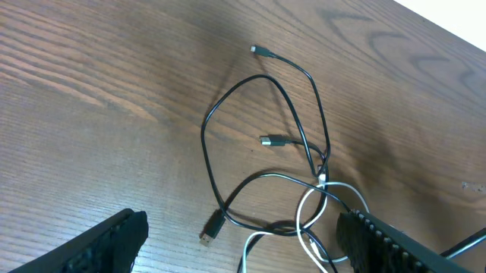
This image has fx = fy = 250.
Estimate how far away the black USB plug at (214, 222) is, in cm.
29.5
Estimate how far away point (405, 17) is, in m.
0.469
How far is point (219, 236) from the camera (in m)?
0.307
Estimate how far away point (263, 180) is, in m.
0.335
